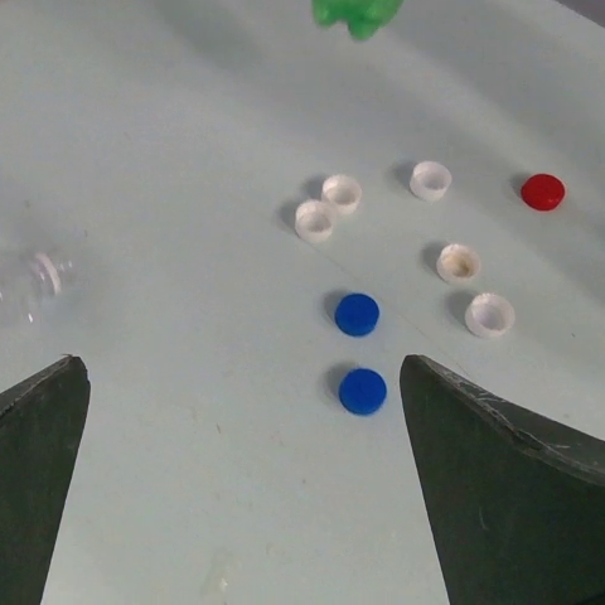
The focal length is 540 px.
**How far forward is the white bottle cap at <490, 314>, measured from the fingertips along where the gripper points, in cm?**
16.0

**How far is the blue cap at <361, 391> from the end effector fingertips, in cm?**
22.0

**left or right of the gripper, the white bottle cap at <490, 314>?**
right

